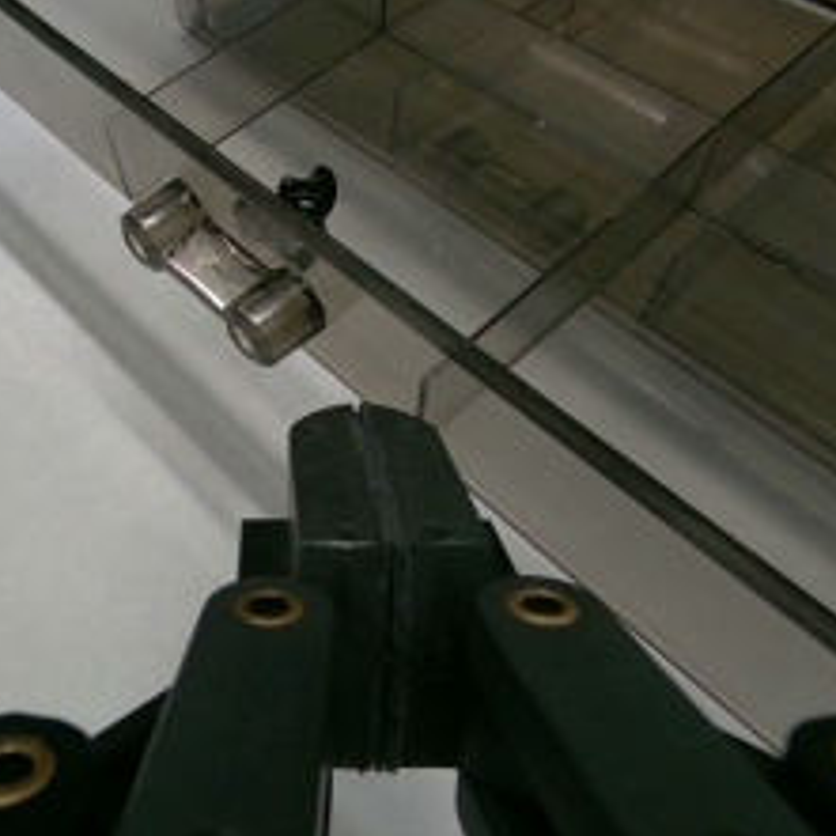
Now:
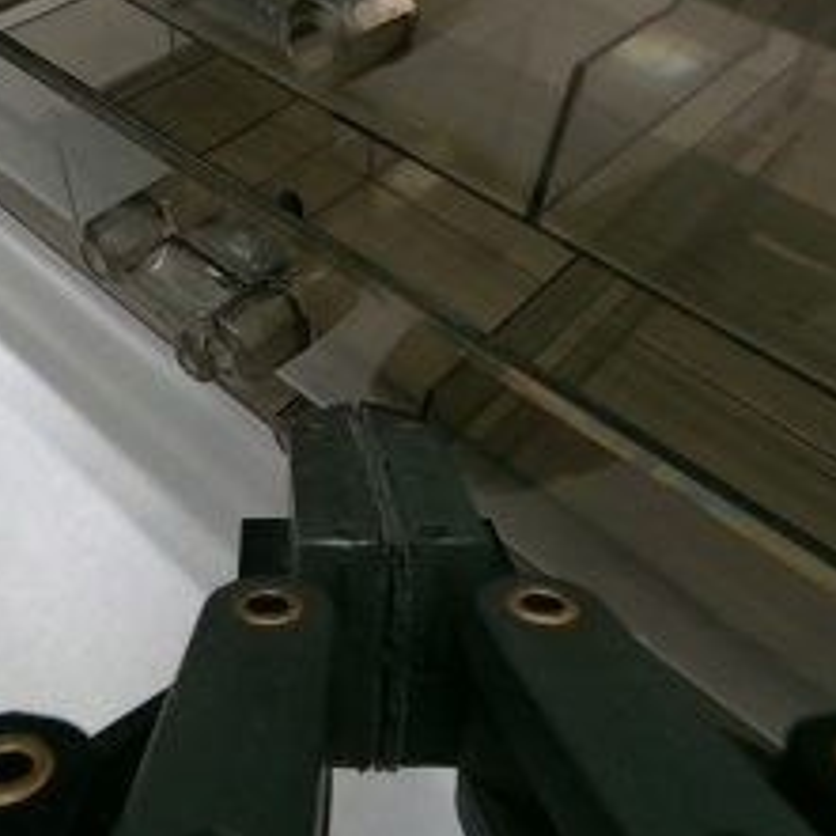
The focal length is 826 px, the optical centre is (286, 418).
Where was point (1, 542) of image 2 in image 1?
hidden
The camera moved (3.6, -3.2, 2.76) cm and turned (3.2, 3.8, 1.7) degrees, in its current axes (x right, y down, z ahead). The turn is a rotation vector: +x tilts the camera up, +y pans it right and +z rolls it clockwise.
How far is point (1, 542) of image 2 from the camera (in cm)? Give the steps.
Match in image 1: hidden, so can't triangulate
Depth ≈ 14.6 cm
